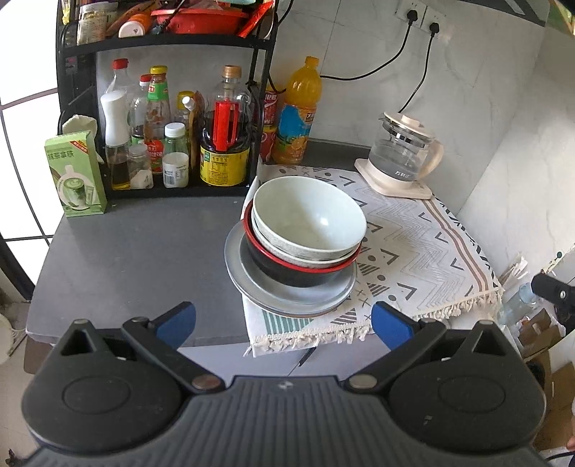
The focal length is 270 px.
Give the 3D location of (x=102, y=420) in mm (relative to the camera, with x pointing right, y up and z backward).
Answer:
(-40, -39, -39)

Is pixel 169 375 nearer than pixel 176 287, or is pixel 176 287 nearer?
pixel 169 375

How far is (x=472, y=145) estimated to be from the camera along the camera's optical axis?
88.4cm

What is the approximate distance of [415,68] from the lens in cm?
60.7

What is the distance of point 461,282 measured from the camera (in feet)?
1.687

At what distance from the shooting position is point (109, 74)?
441 mm

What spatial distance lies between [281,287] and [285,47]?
1.808 feet

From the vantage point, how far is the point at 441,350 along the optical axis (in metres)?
0.080

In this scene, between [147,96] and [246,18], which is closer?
[246,18]

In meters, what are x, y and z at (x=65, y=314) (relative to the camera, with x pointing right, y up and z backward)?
(-0.331, -0.111, -0.295)

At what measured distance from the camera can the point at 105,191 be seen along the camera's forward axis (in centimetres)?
45.9

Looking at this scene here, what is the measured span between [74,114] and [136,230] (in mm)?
370

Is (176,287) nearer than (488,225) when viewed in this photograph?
Yes

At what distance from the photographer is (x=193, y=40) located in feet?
1.073

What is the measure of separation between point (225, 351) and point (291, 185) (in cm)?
28.1

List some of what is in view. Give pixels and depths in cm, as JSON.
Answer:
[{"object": "patterned cloth", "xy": [413, 244], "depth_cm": 56.3}, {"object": "grey counter", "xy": [125, 252], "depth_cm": 40.2}, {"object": "black rack", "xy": [174, 40], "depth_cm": 31.8}]

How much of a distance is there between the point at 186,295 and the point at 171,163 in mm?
266

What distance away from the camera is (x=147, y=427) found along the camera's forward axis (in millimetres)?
41
